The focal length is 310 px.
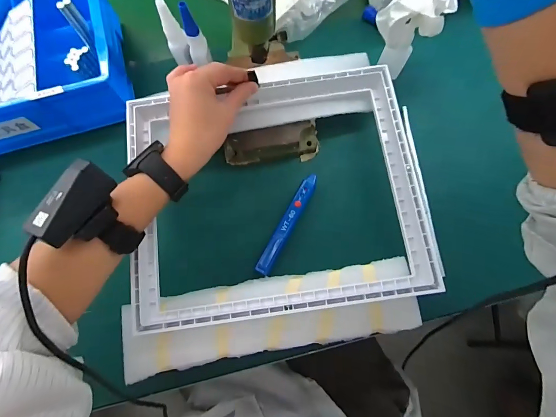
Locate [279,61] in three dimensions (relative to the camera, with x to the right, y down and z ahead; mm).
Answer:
(2, -199, 420)

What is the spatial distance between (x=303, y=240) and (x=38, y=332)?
27.8cm

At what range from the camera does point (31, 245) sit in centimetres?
23.5

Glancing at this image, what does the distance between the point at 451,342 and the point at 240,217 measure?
20.72 inches

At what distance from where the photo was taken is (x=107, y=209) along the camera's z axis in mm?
271

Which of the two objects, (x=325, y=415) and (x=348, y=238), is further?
(x=325, y=415)

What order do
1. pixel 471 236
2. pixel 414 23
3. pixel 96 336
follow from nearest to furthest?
pixel 96 336, pixel 414 23, pixel 471 236

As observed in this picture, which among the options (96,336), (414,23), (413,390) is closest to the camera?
(96,336)

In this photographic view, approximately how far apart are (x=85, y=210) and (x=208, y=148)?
0.438 feet

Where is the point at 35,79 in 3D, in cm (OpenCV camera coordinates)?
(-29.9, -15.8, 38.0)

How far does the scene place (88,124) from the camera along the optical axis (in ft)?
1.380

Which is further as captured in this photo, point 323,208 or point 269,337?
point 323,208

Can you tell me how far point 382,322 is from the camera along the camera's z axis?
0.350 m

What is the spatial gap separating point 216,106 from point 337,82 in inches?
6.49

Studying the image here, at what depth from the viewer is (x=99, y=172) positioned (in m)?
0.257

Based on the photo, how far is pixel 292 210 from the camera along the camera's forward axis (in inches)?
15.44

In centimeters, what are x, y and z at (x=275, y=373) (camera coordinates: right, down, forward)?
(-0.4, 25.9, 48.5)

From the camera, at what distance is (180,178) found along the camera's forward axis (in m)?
0.319

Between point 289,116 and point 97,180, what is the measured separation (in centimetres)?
23.6

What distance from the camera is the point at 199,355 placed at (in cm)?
34.6

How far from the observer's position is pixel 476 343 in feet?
1.936

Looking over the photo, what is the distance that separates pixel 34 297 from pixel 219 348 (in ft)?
0.604

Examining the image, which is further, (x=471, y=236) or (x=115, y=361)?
(x=471, y=236)
